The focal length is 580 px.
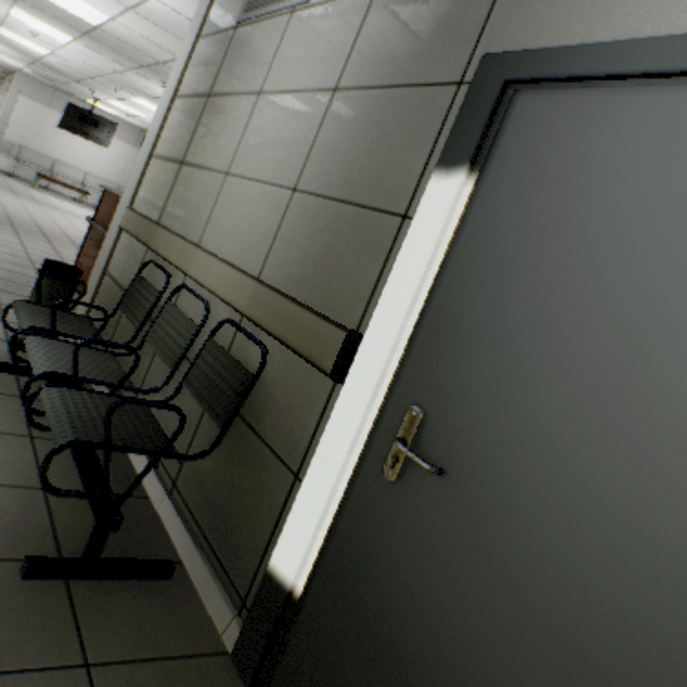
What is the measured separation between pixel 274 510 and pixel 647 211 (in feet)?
5.06

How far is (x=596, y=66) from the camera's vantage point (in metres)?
1.49

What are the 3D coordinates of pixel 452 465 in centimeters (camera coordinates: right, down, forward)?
(29, 31, 157)

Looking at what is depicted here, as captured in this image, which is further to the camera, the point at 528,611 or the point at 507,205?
the point at 507,205

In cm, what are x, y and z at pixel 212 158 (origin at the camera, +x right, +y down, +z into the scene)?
(-79, -114, 349)

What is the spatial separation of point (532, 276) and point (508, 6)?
0.99 metres

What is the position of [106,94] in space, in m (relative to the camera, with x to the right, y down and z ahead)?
(-6.31, -6.71, 15.24)

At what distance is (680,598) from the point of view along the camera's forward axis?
1104 millimetres

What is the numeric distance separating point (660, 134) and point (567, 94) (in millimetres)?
328

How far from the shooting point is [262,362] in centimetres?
236

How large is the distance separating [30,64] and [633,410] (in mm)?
19090

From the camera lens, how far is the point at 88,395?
2506 millimetres

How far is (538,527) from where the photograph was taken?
1347 millimetres

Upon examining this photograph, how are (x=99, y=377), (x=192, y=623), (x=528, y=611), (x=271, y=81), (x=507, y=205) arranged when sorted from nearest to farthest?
(x=528, y=611)
(x=507, y=205)
(x=192, y=623)
(x=99, y=377)
(x=271, y=81)

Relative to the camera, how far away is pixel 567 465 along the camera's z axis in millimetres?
1325

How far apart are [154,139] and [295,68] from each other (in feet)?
6.35

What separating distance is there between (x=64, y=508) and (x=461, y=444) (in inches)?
71.2

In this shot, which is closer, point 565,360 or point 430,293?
point 565,360

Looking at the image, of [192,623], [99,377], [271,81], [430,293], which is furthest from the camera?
[271,81]

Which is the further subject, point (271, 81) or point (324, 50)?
point (271, 81)

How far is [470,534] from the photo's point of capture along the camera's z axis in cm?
148

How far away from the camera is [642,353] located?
1249mm

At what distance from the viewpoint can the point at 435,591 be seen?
1.52 metres
